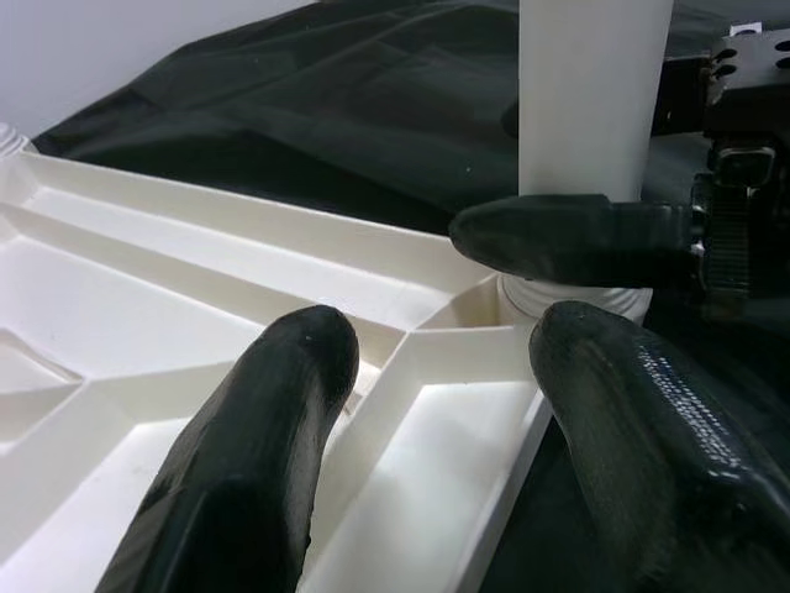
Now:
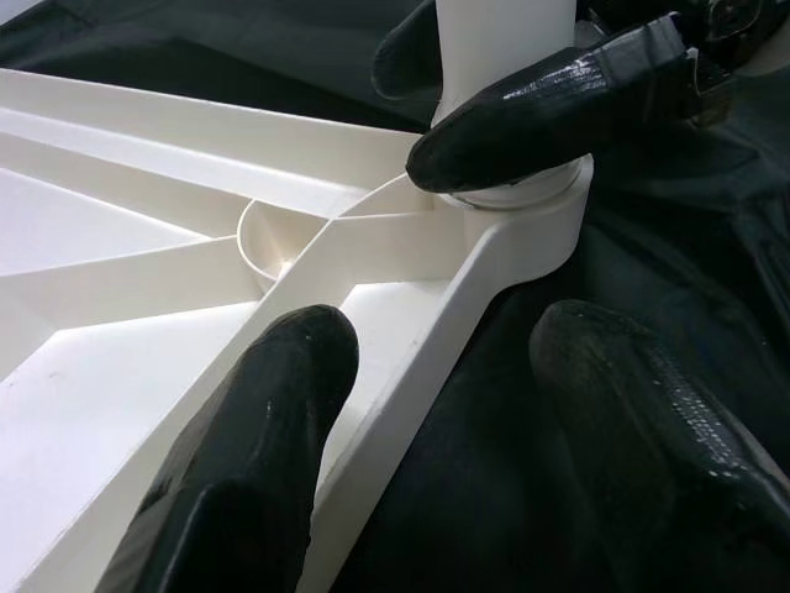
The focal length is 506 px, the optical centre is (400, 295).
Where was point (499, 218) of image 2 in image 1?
hidden
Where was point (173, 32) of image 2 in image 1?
[244, 123]
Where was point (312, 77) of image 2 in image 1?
[378, 175]
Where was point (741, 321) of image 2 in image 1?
out of view
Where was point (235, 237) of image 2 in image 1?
hidden
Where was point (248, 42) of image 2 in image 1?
[315, 137]
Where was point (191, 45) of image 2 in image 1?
[262, 137]
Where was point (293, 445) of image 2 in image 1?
on the gripper
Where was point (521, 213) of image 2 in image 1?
hidden
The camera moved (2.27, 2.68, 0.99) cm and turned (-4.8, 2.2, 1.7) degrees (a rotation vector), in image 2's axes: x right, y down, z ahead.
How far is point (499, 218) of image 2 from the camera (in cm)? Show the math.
In image 1: hidden, so can't triangulate
Depth ≈ 15.3 cm
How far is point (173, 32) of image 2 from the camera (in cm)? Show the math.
In image 1: (244, 123)
Lens distortion: small
Without the rotation = (244, 123) rotated by (4.8, -2.2, -1.7) degrees = (211, 77)
Disparity in y = 77 − 32 = 45 px
Pixels from centre = 77 − 295 = -218 px
Depth = (focal length × move down − pixels from centre × move ahead) ÷ disparity = (506 × 2.68 − (-218) × 0.99) ÷ 45 = (1356.08 − (-215.82)) ÷ 45 = 1571.9 ÷ 45 = 34.9 cm
